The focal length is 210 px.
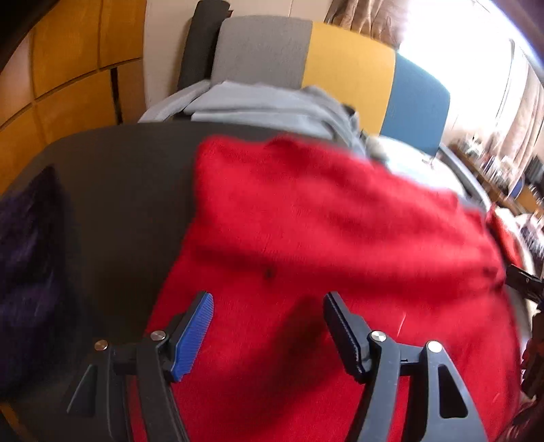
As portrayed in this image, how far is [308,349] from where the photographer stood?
113 millimetres

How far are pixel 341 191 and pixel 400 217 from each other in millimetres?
64

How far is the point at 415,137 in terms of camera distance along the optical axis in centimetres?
71.3

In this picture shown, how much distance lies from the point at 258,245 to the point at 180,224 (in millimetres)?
82

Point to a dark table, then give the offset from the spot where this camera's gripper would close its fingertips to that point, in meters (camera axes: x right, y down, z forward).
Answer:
(119, 190), offset (-0.171, -0.089, 0.065)

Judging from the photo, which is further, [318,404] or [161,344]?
[318,404]

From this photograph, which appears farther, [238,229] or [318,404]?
[238,229]

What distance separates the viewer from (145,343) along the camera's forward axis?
0.07 metres

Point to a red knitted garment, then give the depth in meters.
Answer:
(323, 231), 0.156 meters

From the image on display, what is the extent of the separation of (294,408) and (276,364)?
0.03 metres

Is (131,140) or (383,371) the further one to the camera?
(131,140)

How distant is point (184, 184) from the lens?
212 mm

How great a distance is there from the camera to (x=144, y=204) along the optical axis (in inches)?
7.35

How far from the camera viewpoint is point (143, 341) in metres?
0.07

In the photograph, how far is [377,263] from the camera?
5.52 inches

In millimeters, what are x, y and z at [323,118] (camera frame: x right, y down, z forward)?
(172, -364, 553)

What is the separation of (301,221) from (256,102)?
54.7cm

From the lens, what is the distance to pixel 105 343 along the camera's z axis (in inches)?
2.44

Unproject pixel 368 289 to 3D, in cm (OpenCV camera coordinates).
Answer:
(7.3, 3.7, 13.5)
